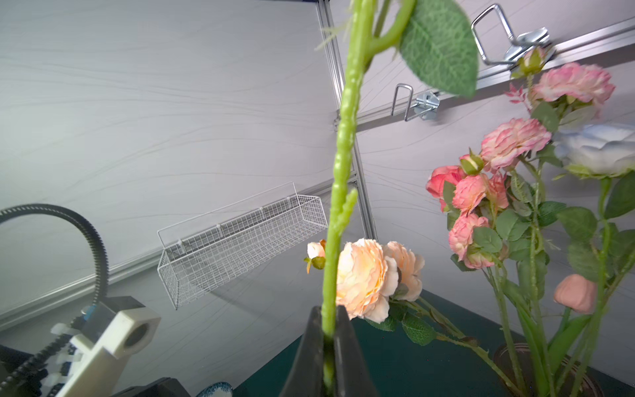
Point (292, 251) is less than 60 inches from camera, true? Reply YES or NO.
YES
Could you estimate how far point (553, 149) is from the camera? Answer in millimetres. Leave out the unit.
264
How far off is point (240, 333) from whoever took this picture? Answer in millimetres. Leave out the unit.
638
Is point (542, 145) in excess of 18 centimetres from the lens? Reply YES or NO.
YES
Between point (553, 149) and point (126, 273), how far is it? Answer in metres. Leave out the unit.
0.766
